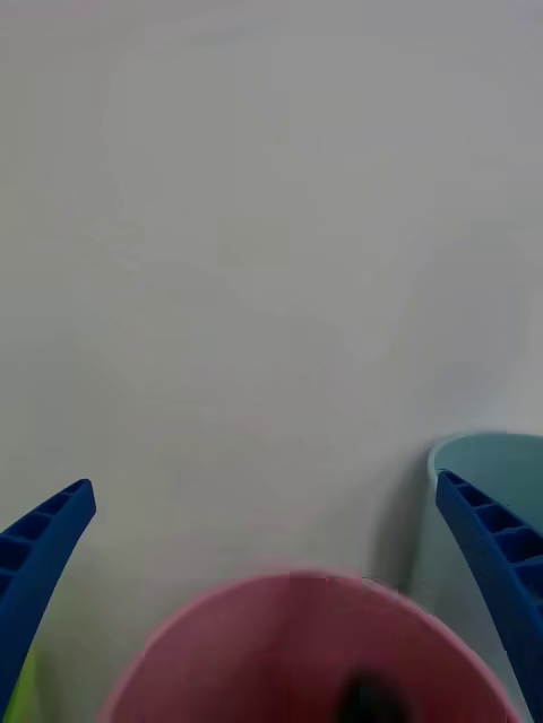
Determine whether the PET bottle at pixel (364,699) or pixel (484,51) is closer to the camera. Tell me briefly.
I'd say the PET bottle at pixel (364,699).
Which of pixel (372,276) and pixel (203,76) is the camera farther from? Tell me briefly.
Pixel (372,276) sits farther back.
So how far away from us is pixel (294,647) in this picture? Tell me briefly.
25.2 cm or so.
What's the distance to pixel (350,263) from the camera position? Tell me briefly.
Pixel (350,263) sits about 29.4 cm away.
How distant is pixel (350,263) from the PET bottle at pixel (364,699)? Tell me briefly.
They're about 25.4 cm apart.
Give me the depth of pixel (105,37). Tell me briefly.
21.0 cm.
